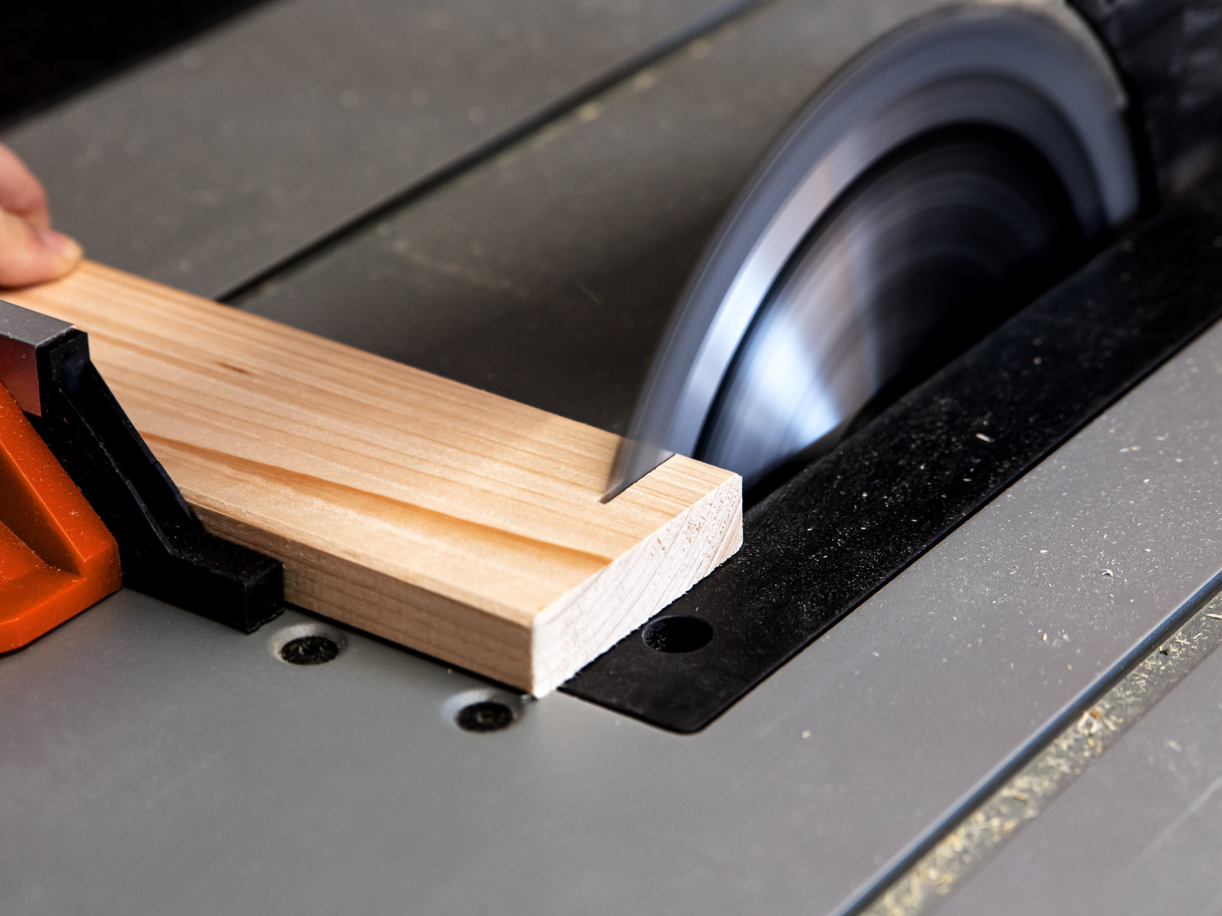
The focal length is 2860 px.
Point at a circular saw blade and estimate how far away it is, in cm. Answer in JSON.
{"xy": [884, 236], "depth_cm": 78.2}
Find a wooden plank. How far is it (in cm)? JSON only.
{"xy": [396, 485], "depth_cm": 67.4}
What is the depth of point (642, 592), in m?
0.651
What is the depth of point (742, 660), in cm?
64.1
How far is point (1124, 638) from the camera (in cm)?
64.3
